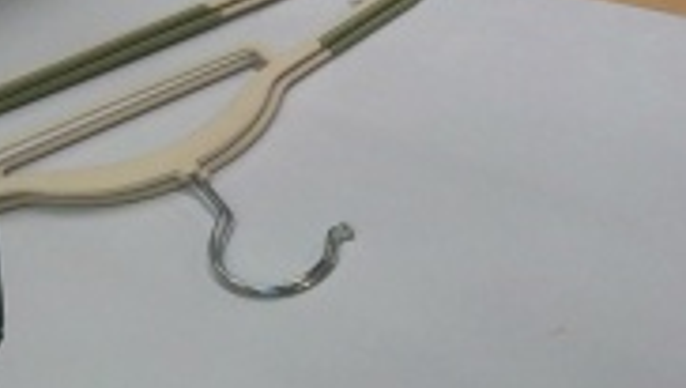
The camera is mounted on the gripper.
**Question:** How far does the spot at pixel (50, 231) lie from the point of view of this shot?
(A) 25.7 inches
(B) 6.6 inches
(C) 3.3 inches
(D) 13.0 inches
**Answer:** D

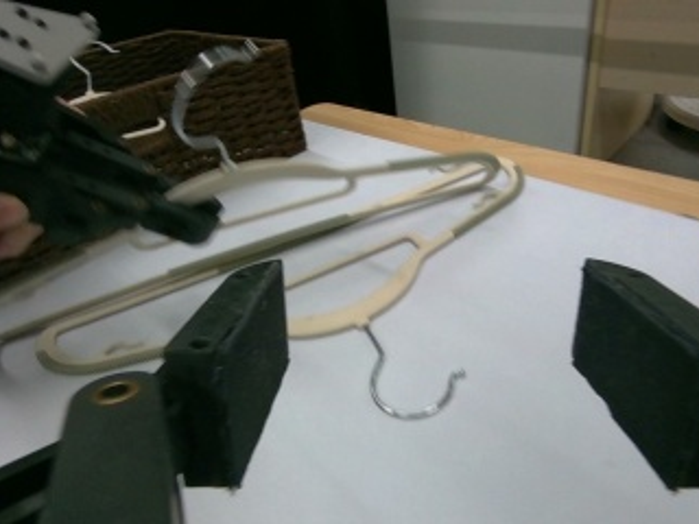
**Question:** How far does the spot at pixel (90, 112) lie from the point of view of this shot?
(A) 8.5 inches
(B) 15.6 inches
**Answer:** B

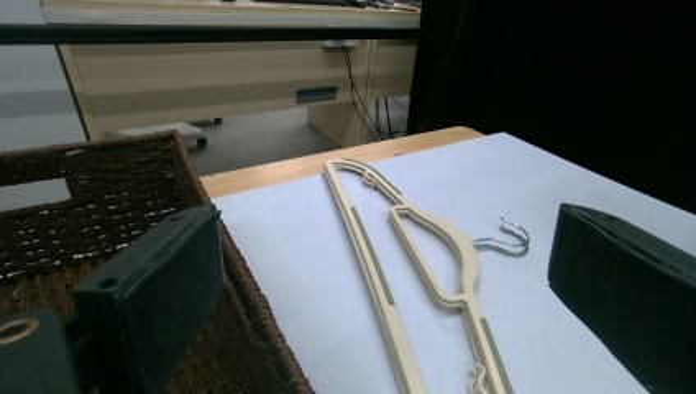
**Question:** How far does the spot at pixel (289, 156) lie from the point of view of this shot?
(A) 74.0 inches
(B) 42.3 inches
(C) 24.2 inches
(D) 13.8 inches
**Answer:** A

